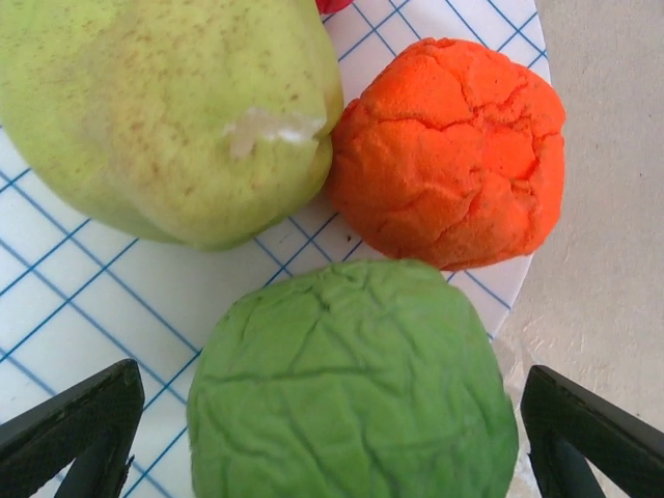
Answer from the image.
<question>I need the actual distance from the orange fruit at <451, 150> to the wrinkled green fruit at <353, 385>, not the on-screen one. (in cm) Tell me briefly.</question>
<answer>Just about 5 cm.</answer>
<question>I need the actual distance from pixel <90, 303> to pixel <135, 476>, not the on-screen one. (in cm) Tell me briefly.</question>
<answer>Just about 5 cm.</answer>
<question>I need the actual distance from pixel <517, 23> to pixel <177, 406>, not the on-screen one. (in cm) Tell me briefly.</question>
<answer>Just about 18 cm.</answer>
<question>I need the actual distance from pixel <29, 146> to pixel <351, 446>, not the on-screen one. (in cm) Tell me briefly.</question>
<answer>Just about 8 cm.</answer>
